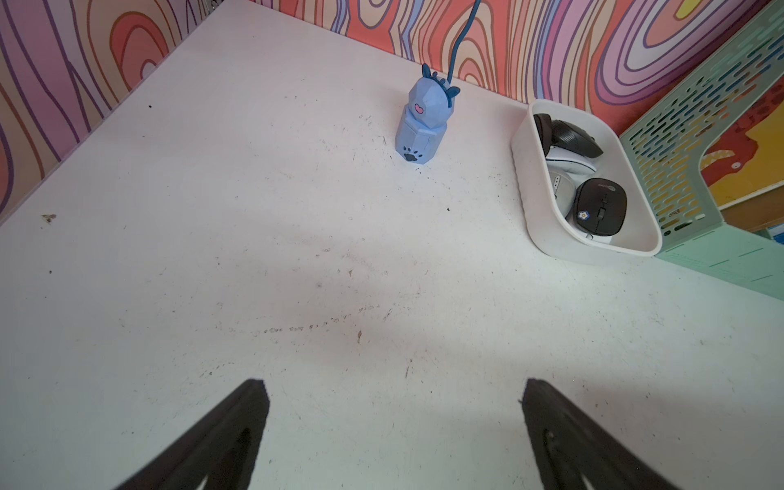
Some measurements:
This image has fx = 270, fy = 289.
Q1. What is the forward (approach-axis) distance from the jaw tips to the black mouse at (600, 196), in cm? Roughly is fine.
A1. 30

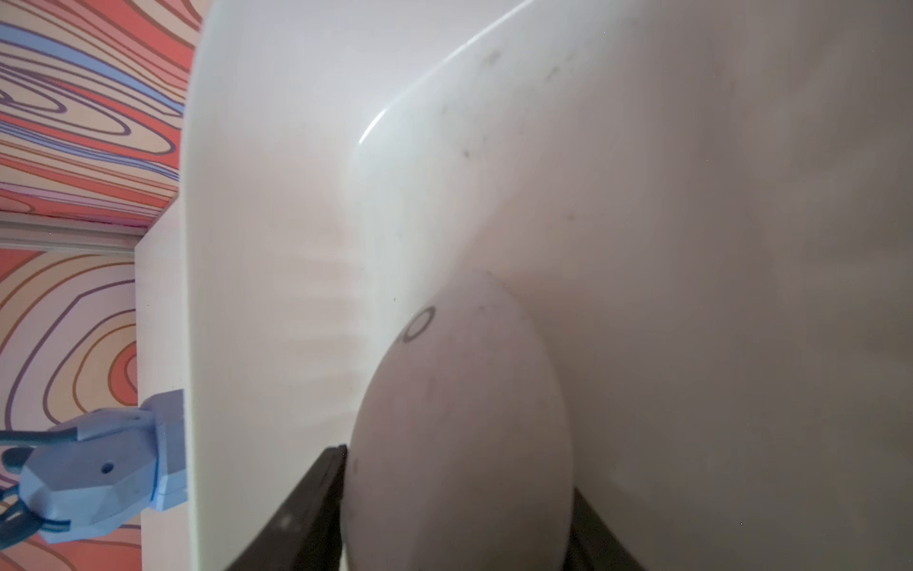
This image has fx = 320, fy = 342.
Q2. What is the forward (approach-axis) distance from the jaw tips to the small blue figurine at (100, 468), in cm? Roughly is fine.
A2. 4

